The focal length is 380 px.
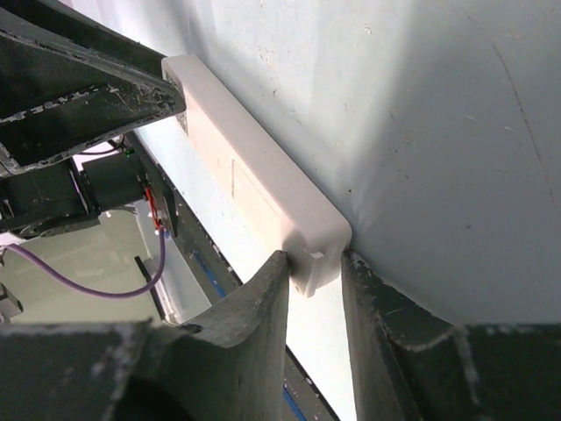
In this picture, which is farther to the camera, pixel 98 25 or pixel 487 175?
pixel 98 25

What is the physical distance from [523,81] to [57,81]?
0.605 ft

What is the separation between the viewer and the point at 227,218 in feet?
0.909

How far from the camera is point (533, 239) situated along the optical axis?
0.253 ft

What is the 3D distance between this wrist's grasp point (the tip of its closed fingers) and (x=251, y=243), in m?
0.107

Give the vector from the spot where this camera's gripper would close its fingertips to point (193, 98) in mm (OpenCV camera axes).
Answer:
(-56, -71, 35)

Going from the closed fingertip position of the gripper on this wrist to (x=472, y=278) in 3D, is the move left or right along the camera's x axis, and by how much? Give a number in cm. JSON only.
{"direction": "right", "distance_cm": 3.7}

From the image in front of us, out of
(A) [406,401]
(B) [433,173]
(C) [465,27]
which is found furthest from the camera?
(B) [433,173]

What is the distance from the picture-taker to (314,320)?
204 millimetres

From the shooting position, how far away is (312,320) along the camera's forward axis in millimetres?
206

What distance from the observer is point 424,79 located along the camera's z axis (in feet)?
0.291

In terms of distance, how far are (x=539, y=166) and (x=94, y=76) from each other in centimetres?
18.2

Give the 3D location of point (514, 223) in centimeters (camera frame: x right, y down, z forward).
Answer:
(5.3, 0.3, 8.0)

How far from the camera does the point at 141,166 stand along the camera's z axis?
0.463 meters

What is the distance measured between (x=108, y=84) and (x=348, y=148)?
12.3 cm

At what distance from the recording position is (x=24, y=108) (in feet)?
0.585

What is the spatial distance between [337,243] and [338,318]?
2.29 inches

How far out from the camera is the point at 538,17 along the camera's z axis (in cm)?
6.3

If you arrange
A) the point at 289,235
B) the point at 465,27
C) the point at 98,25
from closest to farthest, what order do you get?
the point at 465,27, the point at 289,235, the point at 98,25

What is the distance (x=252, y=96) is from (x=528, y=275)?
0.134 m

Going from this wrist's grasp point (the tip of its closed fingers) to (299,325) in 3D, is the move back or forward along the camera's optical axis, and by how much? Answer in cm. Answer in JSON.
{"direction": "forward", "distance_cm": 7.8}

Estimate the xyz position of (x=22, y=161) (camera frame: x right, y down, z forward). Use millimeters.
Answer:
(-118, -22, 185)

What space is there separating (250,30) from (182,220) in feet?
0.943

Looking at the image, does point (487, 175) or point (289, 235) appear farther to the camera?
point (289, 235)

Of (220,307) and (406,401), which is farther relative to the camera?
(220,307)

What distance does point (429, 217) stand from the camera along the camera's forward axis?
103 mm

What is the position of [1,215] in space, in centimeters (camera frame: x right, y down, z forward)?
(-27.4, 0.5, 40.0)
